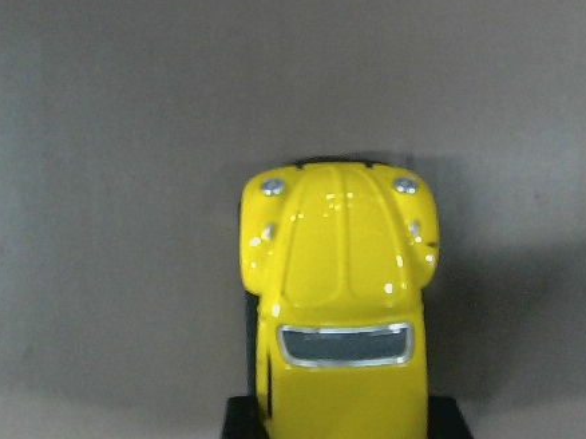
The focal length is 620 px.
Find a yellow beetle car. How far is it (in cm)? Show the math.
Location: (339, 236)
Edges: (254, 342), (424, 342)
Apparent size = 424 - 254 = 170 px
Physical size ≈ 3.9 cm
Depth = focal length × physical size / apparent size = 620 × 3.9 / 170 = 14.2 cm
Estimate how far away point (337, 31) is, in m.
0.165
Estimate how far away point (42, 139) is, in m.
0.166
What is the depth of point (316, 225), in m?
0.142
